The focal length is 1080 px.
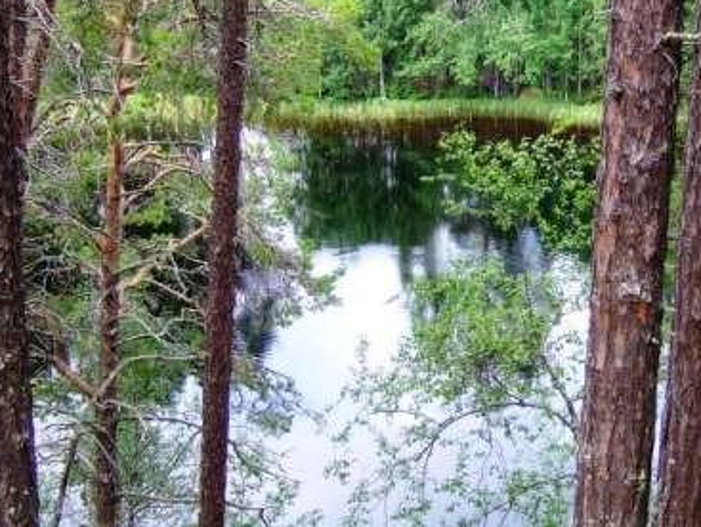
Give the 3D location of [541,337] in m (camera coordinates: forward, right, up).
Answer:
(11.03, 1.98, -0.76)

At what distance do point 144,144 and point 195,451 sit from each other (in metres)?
4.89

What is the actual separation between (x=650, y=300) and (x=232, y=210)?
4.44m

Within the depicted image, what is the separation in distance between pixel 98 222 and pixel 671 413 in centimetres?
1032

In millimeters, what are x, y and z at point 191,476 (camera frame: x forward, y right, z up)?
(14201, -2057, -2778)

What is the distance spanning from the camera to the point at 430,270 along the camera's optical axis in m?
23.4

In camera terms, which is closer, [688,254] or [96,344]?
[688,254]

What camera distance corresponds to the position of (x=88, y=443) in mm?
12192

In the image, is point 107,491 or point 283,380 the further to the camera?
point 283,380

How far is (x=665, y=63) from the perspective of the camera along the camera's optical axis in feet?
14.8

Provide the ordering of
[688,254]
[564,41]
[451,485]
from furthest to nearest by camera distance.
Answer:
[564,41], [451,485], [688,254]

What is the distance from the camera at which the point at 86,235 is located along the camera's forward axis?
11395 millimetres

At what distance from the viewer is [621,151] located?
462 centimetres

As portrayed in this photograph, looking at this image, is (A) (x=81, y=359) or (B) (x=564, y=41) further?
(B) (x=564, y=41)

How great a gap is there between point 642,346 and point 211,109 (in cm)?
627

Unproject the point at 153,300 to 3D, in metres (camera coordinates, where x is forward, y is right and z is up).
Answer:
(13.22, -2.37, -0.45)

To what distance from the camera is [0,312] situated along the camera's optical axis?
17.4ft

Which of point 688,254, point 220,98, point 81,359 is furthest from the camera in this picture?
point 81,359

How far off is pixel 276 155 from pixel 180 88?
4261mm

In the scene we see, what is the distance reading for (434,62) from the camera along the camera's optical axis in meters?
45.2

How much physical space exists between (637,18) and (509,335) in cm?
669

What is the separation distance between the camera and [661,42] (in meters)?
4.48

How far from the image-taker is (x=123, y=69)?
1114 cm
